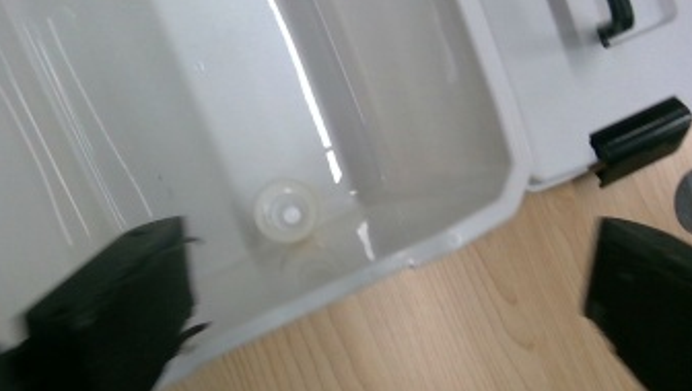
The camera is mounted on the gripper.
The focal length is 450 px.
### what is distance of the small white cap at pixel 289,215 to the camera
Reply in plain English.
10.2 inches from the camera.

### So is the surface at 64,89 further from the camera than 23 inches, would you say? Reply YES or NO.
NO

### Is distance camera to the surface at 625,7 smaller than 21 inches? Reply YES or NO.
YES

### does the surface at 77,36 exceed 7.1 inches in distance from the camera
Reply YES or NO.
YES

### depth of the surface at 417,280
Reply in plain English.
I'd estimate 10.8 inches.

